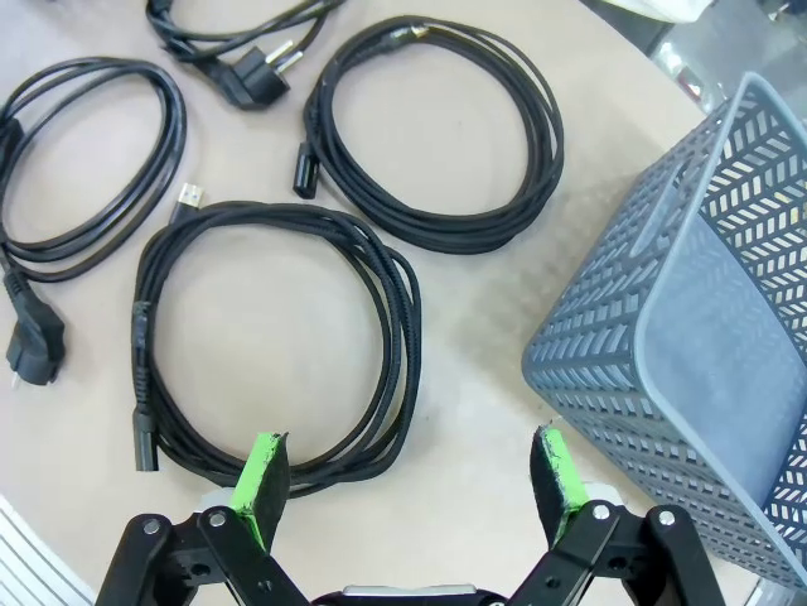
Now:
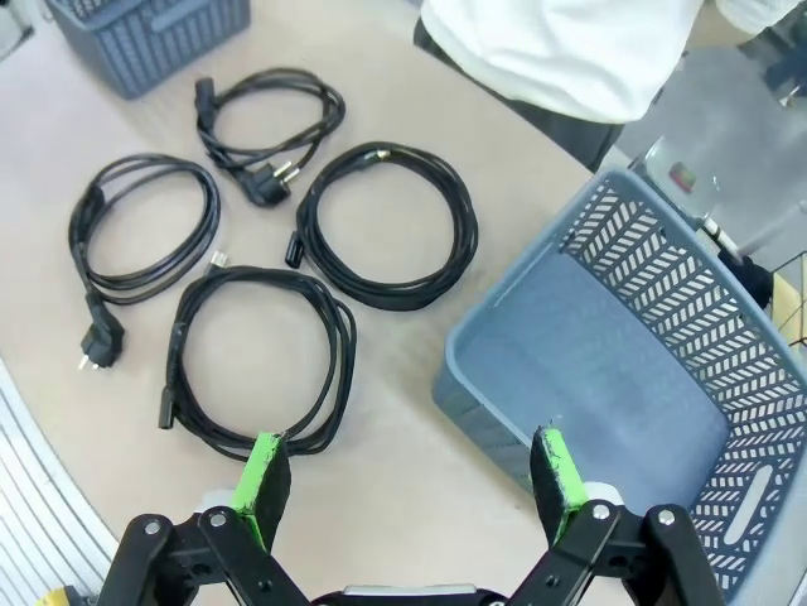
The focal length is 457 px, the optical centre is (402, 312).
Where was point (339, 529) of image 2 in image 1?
[411, 566]
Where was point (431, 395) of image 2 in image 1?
[522, 374]
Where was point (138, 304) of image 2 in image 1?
[78, 278]
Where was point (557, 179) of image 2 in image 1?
[633, 78]
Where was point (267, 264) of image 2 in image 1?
[266, 196]
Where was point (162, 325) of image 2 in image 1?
[116, 306]
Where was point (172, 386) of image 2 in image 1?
[145, 407]
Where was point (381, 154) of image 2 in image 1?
[416, 31]
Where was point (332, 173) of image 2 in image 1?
[350, 56]
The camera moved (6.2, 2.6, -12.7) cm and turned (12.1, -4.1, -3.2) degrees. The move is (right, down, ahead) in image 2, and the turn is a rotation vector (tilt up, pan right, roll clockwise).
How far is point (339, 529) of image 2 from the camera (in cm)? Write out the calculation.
Match in image 1: (411, 566)
Lens distortion: too large to triangulate
Depth by eye ≈ 33.2 cm
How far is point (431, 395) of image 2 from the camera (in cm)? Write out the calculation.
Match in image 1: (522, 374)
Lens distortion: small
Without the rotation = (522, 374) rotated by (-12.1, 4.1, 3.2) degrees = (559, 488)
Disparity in x = 559 - 431 = 128 px
Pixels from centre = 559 - 402 = 157 px
Depth = (focal length × move right - pixels from centre × move ahead) / disparity = (457 × 6.2 - 157 × (-12.7)) / 128 = (2833.4 - (-1993.9)) / 128 = 4827.3 / 128 = 37.7 cm
